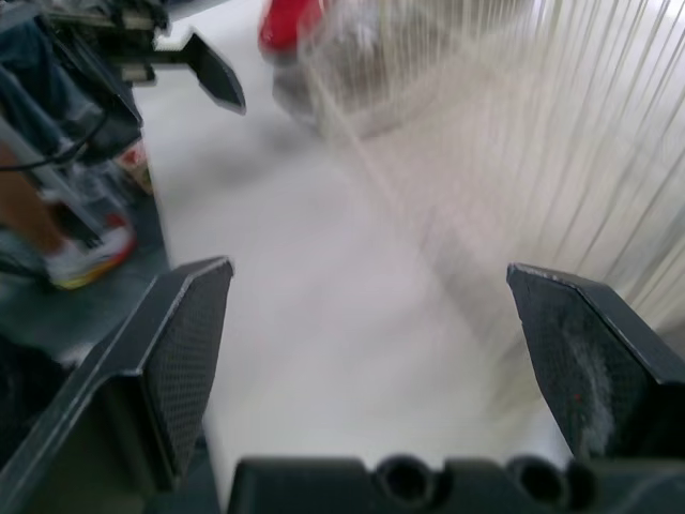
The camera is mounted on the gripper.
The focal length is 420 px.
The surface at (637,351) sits 0.062m from the camera.
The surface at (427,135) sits 0.333m from the camera.
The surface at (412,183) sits 0.310m from the camera.
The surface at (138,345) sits 0.062m from the camera.
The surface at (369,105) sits 0.369m from the camera.
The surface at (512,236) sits 0.264m from the camera.
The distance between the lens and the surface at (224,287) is 0.097m.
